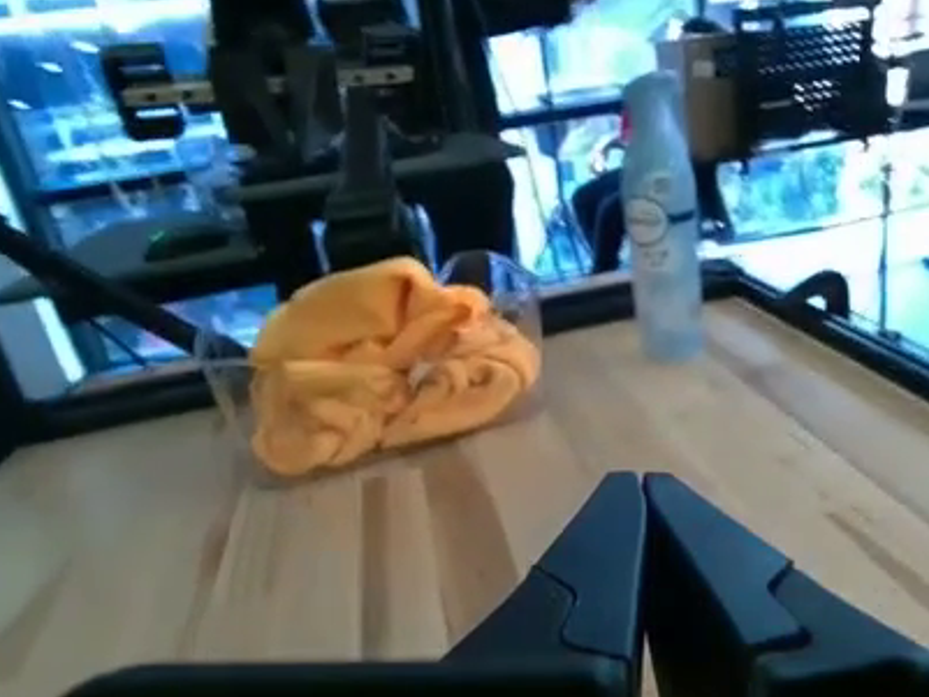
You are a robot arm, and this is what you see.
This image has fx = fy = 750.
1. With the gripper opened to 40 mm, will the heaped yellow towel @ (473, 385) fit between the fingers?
No.
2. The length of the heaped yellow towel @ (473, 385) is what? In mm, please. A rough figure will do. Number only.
114
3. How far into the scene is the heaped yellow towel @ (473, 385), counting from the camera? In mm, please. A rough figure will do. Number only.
552
